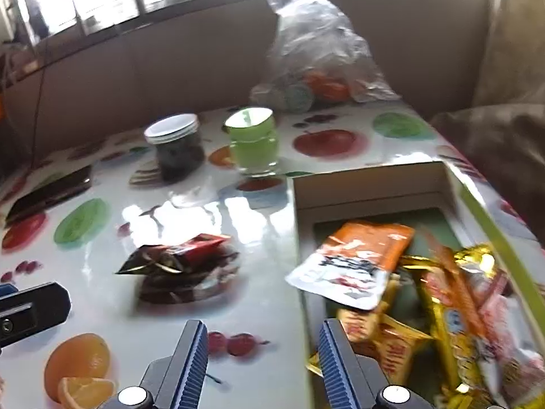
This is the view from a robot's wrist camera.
Before I do anything, I need to know how wide the green jar is. Report lengths in millimeters. -> roughly 54 millimeters
Which is the closer of the two, the phone or the green jar? -> The green jar, it seems.
Find the depth of the plastic bag at (318,60). Report lengths in millimeters. -> 462 millimeters from the camera.
